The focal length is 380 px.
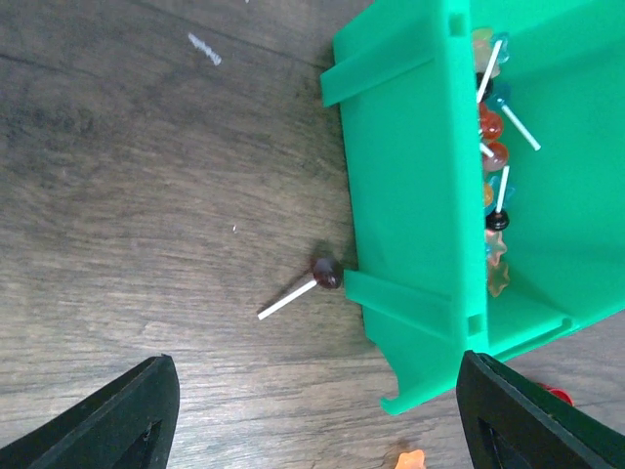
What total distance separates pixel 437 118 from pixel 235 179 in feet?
0.279

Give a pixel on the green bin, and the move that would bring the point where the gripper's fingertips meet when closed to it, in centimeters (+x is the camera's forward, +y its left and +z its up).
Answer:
[410,195], offset (4.2, -3.3, 5.0)

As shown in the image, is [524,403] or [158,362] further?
[158,362]

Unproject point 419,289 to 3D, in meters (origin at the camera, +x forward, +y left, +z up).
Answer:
(0.138, -0.037, -0.019)

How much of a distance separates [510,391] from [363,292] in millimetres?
102

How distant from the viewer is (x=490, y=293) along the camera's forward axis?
0.224 metres

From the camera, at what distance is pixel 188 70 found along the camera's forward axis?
5.87 inches

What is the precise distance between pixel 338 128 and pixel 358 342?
107mm

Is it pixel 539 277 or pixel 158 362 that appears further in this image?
pixel 539 277

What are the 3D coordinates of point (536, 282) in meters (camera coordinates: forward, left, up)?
(0.213, -0.123, -0.025)

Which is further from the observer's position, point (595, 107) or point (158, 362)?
point (595, 107)

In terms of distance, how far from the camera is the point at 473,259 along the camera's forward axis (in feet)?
0.380

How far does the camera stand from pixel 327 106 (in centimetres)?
17.7

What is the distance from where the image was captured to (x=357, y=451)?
0.201m

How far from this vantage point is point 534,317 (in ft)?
0.654

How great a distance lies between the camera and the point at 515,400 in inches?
2.69

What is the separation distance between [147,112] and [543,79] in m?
0.187

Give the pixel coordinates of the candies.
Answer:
[496,149]

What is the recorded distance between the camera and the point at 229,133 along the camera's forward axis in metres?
0.158
